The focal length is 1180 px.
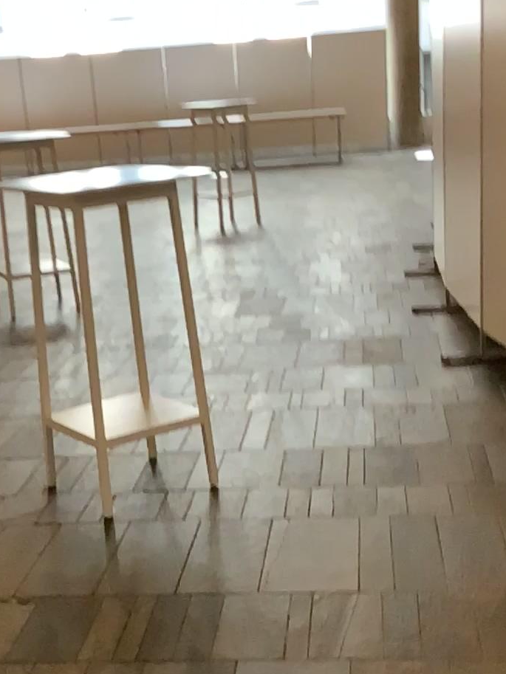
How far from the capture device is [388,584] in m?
3.42

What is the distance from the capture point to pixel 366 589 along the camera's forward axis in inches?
134

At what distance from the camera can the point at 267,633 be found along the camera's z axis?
3.18 meters

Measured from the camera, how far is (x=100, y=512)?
4.13m

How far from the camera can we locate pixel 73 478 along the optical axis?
4.48m
